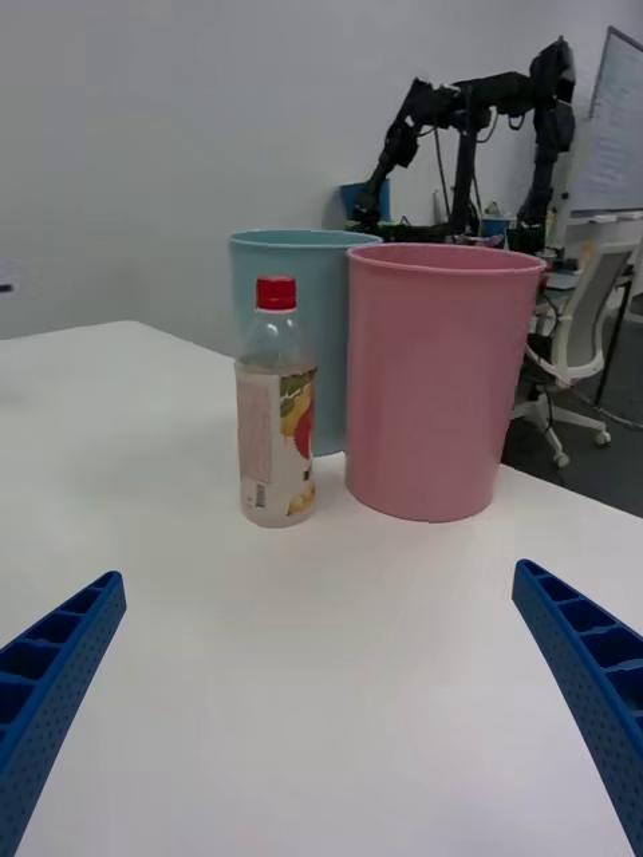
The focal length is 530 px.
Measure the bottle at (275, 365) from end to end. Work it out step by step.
Physical size: about 20.7 cm
Edge pixels: (275, 277), (275, 526)
Size in the image = 526 - 277 = 249 px
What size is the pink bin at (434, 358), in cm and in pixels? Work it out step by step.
Physical size: about 26.6 cm
Edge pixels: (436, 521), (447, 246)
Size in the image = sqrt((447 - 436)^2 + (521 - 246)^2) = 275 px
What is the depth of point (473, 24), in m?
2.29
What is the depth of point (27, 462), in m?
0.55
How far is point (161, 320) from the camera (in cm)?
172.8
